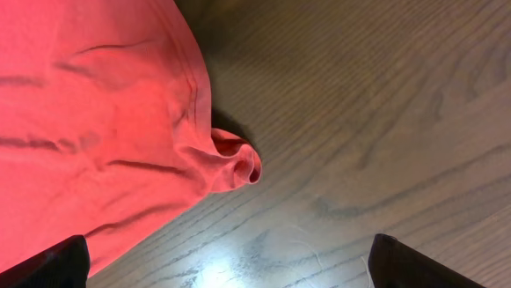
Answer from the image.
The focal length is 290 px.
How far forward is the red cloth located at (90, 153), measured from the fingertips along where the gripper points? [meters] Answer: 0.155 meters
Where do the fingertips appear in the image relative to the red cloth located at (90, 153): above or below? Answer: below
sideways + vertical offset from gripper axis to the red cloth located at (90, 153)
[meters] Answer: 0.122 meters to the left, 0.033 meters down
